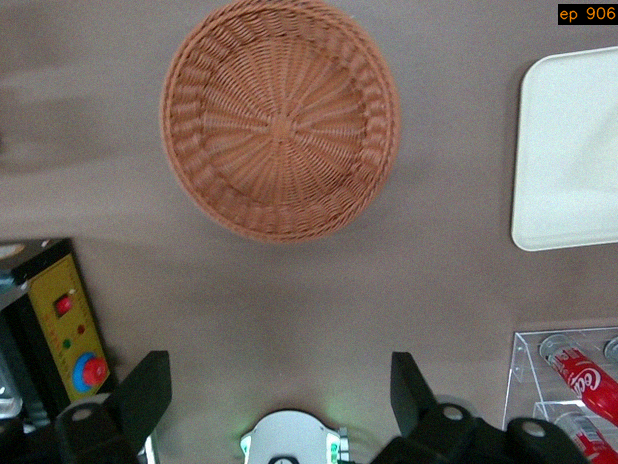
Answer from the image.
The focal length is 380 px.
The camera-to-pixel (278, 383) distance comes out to 0.670 metres.
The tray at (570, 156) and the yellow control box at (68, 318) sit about 0.755 metres from each other.
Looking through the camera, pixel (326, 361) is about 0.649 metres away.
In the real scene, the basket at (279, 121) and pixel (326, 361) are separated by 0.405 metres, point to point.
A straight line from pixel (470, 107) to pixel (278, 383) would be 0.540 metres long.
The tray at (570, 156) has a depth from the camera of 0.512 metres.
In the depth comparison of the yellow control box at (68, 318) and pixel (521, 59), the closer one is pixel (521, 59).
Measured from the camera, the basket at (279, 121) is 0.493 metres away.
